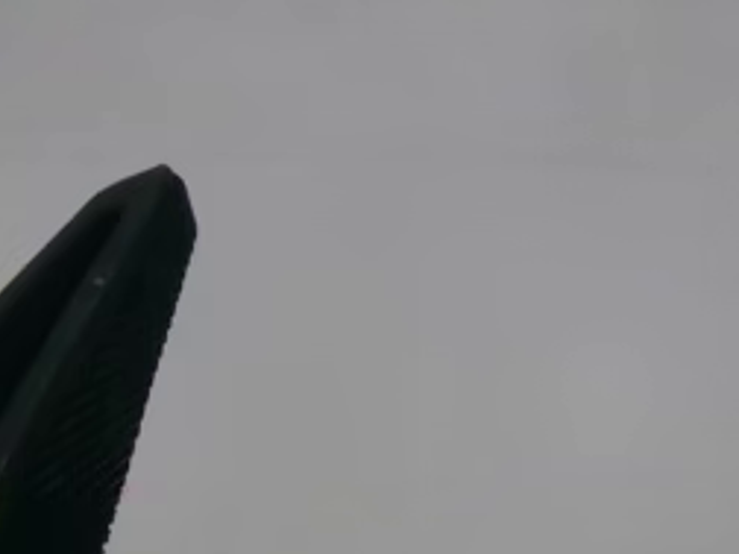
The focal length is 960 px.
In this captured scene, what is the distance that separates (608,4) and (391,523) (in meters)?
0.275

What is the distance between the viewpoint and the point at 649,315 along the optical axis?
0.944ft

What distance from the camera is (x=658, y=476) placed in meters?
0.248

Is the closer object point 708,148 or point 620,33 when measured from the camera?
point 708,148

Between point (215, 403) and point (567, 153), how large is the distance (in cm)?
15.8

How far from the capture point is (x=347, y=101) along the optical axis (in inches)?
14.59

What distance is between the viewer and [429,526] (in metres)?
0.241

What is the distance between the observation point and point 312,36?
1.324 feet

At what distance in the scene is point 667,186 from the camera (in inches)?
13.00

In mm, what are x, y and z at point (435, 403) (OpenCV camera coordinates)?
(19, 35, 268)

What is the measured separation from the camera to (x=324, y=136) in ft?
1.163

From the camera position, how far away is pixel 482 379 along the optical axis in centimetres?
27.3

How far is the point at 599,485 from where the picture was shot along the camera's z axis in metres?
0.247

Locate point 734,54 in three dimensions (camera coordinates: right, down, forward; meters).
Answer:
(0.157, -0.095, 0.389)

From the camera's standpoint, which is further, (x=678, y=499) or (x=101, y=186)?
(x=101, y=186)

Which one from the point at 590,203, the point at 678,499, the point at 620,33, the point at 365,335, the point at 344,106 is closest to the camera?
the point at 678,499

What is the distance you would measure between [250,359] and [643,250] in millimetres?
131

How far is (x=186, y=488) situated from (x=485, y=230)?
12.7 centimetres

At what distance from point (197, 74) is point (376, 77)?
0.070 meters

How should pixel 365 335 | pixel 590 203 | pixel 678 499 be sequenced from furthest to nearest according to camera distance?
pixel 590 203, pixel 365 335, pixel 678 499

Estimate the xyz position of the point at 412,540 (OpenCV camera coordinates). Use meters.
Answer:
(0.011, 0.065, 0.239)

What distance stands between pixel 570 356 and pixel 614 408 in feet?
0.072

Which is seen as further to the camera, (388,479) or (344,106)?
(344,106)
